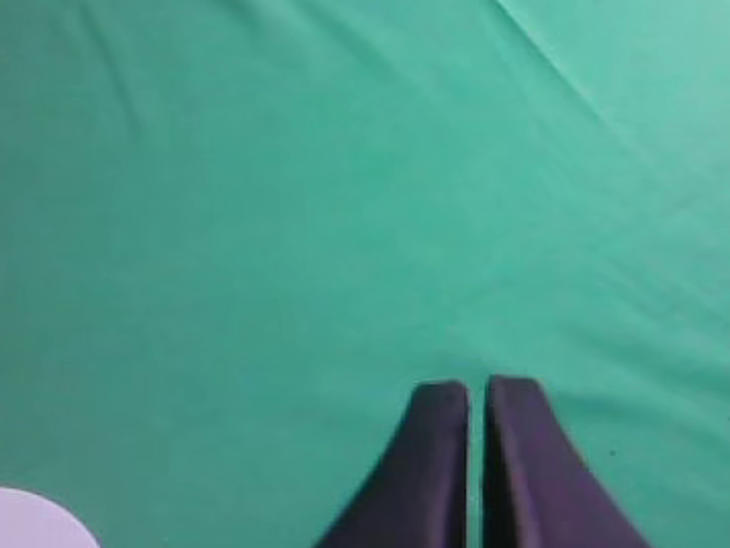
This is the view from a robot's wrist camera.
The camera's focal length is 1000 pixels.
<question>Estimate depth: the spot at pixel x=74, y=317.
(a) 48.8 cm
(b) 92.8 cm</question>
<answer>(a) 48.8 cm</answer>
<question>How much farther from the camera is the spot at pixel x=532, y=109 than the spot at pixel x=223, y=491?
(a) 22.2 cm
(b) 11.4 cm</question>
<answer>(b) 11.4 cm</answer>
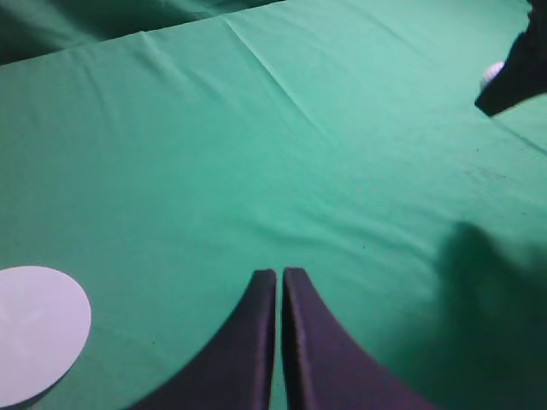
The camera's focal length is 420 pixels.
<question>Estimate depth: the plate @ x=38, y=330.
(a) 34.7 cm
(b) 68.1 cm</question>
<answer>(a) 34.7 cm</answer>
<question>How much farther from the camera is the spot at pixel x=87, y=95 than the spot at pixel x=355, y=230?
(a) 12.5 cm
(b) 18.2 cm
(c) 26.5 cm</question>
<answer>(a) 12.5 cm</answer>
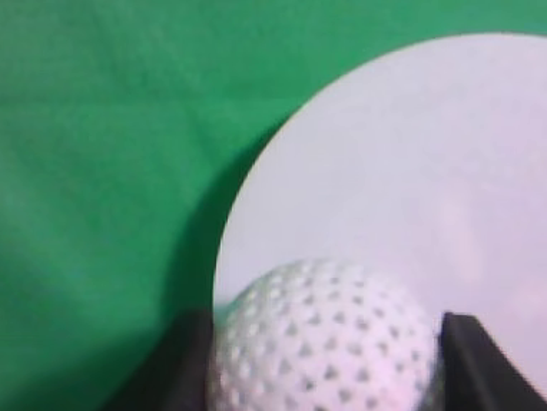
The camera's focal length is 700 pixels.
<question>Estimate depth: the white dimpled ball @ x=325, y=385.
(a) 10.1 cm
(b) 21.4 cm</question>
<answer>(a) 10.1 cm</answer>
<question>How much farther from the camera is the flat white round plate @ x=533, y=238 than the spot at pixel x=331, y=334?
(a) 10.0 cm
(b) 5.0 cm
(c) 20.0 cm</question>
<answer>(b) 5.0 cm</answer>
